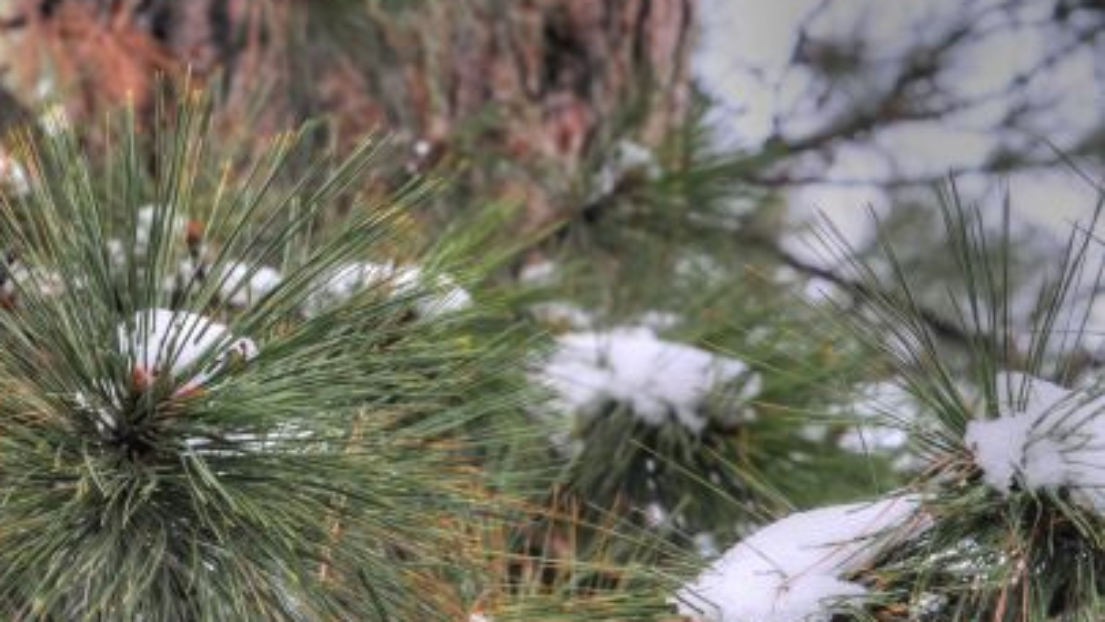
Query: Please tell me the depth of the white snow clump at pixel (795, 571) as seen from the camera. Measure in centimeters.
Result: 131.3 cm
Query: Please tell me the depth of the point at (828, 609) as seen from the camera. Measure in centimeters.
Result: 130.1 cm
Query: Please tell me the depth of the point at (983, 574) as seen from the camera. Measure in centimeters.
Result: 129.0 cm
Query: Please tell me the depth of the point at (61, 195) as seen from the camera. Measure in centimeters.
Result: 137.2 cm
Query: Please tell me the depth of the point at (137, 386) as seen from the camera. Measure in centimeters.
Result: 133.4 cm
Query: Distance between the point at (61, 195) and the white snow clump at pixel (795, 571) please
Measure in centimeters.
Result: 37.7 cm
